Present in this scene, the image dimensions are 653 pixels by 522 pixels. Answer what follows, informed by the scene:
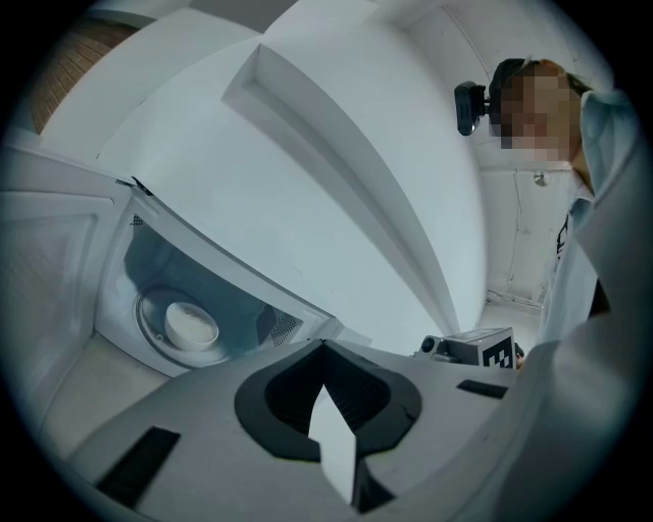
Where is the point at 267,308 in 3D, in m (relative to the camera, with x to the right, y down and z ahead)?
(-0.144, 0.121, 0.365)

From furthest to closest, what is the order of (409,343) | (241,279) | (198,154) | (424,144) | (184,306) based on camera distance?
1. (409,343)
2. (424,144)
3. (198,154)
4. (184,306)
5. (241,279)

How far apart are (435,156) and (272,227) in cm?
85.0

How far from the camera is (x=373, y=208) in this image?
642mm

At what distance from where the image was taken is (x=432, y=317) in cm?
121.0

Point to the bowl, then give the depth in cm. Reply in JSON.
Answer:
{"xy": [193, 324], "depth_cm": 21.5}

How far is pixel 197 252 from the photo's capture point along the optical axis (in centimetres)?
14.7

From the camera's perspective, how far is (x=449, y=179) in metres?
0.701

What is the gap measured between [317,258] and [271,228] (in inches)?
7.49

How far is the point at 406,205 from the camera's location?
1.775ft

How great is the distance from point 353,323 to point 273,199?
628 millimetres

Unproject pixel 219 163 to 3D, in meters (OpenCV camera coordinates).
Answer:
(-0.303, -0.281, 0.349)

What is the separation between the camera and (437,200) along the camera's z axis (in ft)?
2.078

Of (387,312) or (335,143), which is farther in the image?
(387,312)

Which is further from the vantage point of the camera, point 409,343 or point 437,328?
point 437,328

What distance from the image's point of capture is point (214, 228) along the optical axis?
37.9cm

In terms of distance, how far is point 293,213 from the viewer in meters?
0.482

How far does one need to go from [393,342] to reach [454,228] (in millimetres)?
849
